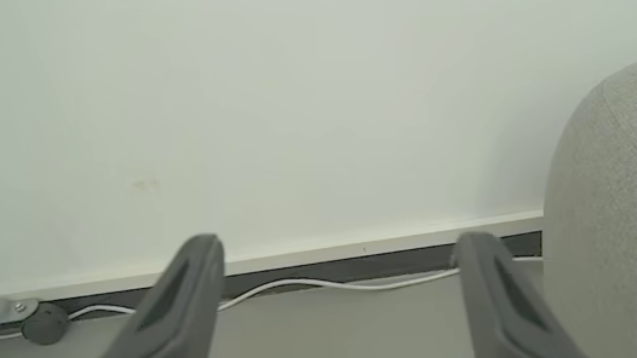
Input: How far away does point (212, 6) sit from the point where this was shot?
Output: 0.590m
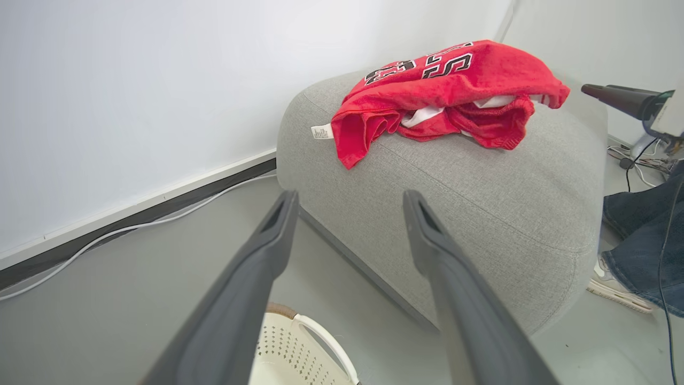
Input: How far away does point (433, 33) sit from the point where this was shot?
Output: 0.948m
